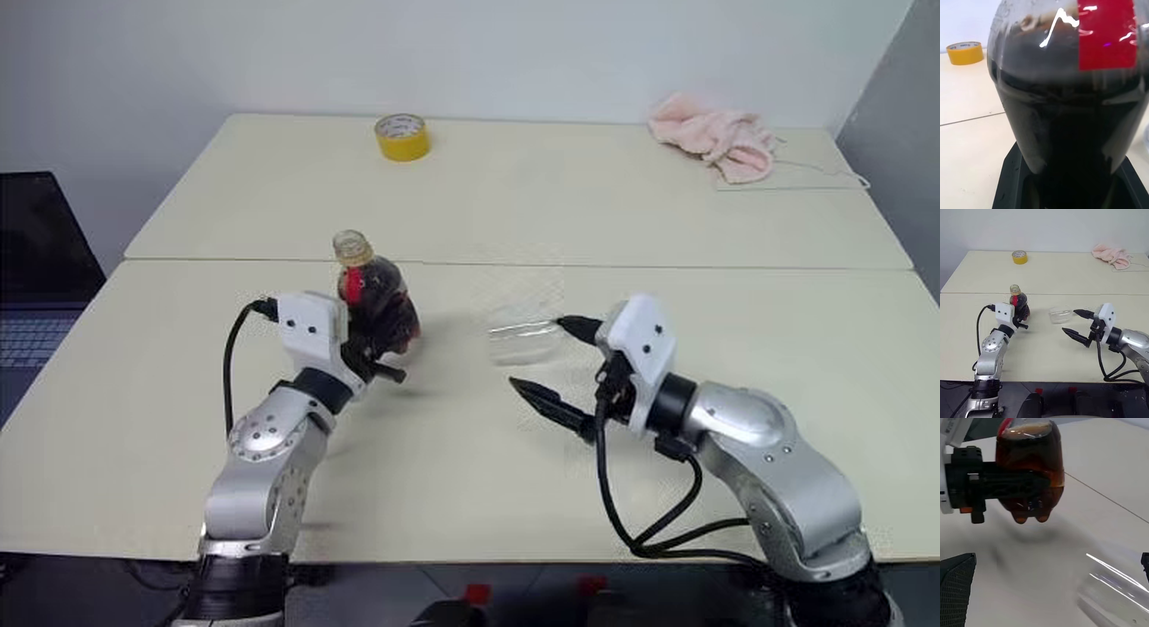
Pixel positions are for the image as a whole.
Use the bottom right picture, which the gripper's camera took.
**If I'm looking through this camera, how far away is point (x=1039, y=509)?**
Roughly 28.8 centimetres

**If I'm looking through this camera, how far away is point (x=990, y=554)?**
Roughly 30.3 centimetres

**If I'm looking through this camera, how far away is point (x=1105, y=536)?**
Roughly 33.3 centimetres

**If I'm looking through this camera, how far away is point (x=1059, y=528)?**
Roughly 34.6 centimetres

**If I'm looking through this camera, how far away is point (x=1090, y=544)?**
Roughly 32.0 centimetres

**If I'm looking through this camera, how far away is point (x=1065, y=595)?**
Roughly 25.5 centimetres

